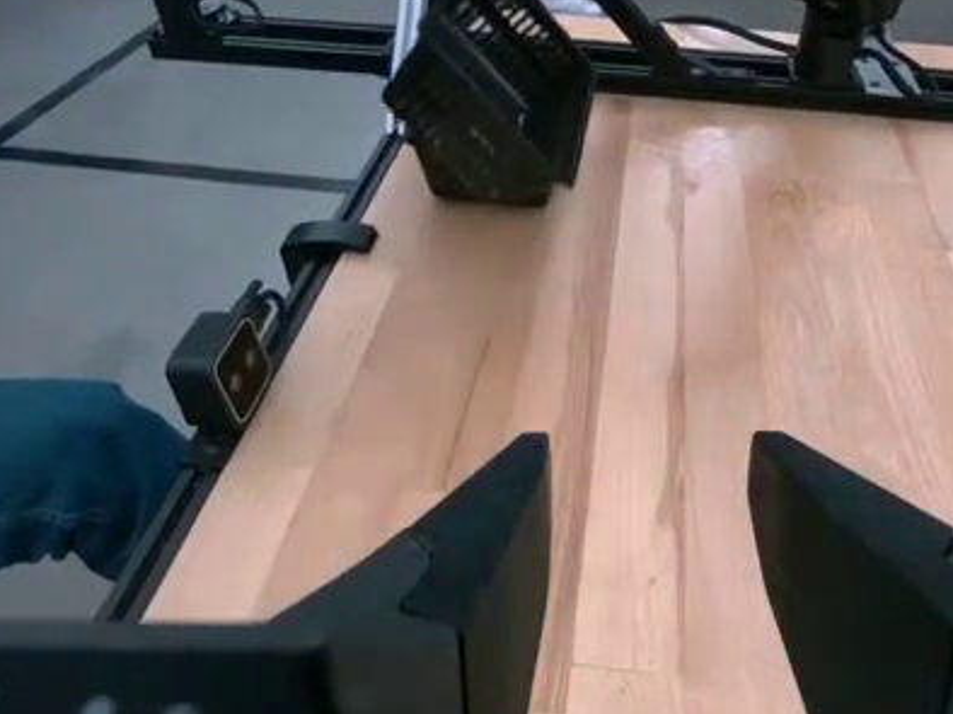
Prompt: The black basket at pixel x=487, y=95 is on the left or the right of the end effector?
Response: Left, I think.

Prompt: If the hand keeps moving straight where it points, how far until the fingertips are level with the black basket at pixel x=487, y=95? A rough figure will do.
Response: The black basket at pixel x=487, y=95 is 43 cm ahead.

